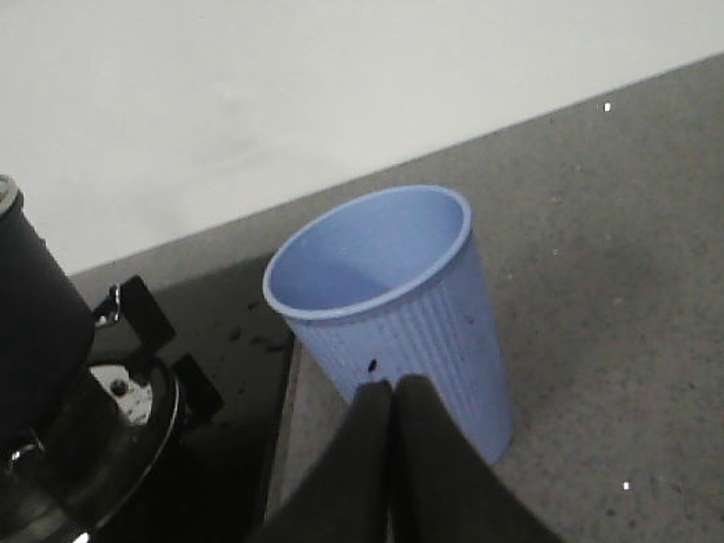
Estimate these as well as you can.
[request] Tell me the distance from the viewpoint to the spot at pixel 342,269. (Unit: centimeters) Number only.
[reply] 29.3
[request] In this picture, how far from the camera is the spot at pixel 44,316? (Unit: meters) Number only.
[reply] 0.326
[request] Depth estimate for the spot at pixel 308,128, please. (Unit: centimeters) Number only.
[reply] 57.5
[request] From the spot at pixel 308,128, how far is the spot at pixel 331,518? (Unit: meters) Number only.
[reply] 0.525
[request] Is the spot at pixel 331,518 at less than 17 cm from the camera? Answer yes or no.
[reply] Yes.
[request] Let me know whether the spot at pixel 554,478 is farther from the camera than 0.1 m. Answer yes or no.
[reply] Yes.
